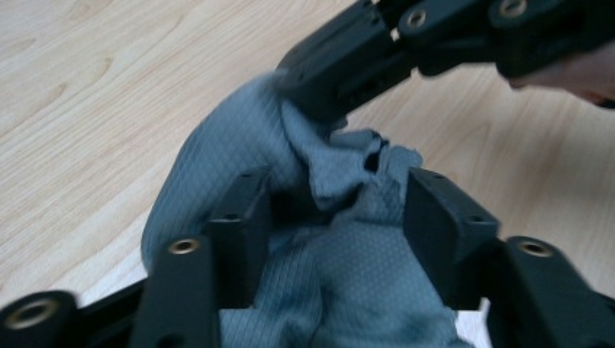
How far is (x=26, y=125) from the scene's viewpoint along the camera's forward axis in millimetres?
184

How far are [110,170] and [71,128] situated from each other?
0.142ft

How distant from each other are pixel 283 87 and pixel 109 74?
170 mm

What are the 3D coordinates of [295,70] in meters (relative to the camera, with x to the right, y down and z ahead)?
(-0.003, -0.032, 0.097)

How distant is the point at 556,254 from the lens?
61 millimetres

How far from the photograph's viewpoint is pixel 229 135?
0.09m

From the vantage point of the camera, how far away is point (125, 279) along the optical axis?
0.14 metres

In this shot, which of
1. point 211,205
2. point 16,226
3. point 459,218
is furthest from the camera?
point 16,226

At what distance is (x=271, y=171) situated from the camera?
0.09 m

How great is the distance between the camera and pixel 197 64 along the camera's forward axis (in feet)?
0.70

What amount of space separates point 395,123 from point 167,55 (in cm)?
16.2

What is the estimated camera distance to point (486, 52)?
0.255 feet

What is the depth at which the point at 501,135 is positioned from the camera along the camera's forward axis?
190 millimetres

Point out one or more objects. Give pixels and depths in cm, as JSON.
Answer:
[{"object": "crumpled grey cloth", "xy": [341, 277], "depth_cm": 10.0}]

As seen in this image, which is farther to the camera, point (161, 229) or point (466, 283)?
point (161, 229)

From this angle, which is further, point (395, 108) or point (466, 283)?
point (395, 108)

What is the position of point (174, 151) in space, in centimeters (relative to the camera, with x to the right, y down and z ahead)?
(-7.4, -1.2, 17.7)

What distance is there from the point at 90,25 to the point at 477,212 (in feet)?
0.94
